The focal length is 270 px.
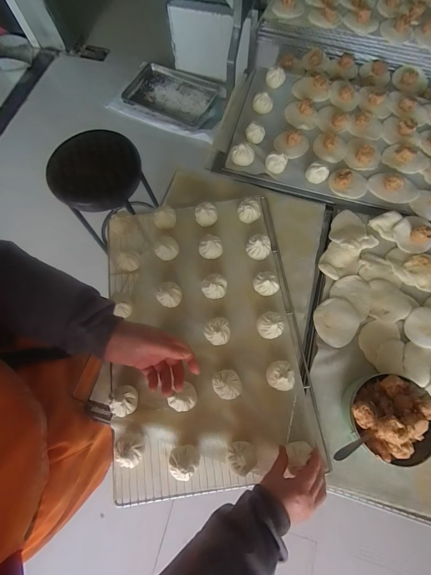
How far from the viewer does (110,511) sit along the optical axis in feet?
3.700

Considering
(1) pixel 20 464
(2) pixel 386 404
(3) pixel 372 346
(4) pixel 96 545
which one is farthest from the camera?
(4) pixel 96 545

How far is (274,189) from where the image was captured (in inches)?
26.77

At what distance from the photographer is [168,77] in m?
2.022

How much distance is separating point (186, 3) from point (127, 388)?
2.248 metres

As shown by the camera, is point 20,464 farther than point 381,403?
No

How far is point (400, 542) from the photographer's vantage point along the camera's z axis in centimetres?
116.2

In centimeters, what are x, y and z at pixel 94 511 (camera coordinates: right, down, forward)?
(-50.5, 93.6, 112.8)

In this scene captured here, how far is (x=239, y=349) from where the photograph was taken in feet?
1.776

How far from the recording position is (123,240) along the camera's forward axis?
2.005ft

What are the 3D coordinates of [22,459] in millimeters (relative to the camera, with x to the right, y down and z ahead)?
(-192, 172, 269)

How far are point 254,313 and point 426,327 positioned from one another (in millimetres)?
355

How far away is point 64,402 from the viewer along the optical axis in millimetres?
487

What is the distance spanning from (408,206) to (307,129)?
33.1 centimetres

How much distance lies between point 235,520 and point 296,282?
0.438 meters

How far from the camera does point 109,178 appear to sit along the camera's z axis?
0.980m

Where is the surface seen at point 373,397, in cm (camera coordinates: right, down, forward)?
(28.5, 19.9, 48.8)

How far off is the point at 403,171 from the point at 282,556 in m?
0.844

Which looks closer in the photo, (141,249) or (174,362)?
(174,362)

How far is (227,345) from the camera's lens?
54.8 centimetres

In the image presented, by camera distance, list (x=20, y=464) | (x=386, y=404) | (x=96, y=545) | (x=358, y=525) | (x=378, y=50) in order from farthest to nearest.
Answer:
(x=358, y=525) → (x=96, y=545) → (x=378, y=50) → (x=386, y=404) → (x=20, y=464)

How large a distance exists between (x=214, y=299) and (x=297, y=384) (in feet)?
0.789

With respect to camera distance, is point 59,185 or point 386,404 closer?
point 386,404
